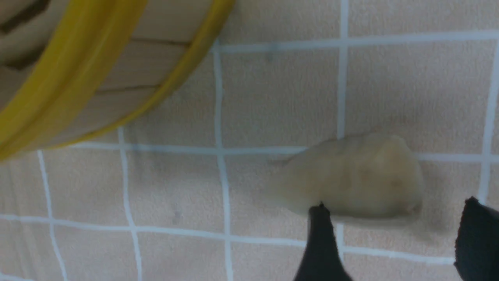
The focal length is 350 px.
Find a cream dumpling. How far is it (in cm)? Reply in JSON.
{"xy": [351, 177], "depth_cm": 13.2}
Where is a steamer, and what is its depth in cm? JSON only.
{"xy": [128, 74], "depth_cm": 10.7}
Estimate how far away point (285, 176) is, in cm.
14.3
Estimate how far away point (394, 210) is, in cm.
13.0
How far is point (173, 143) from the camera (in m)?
0.155
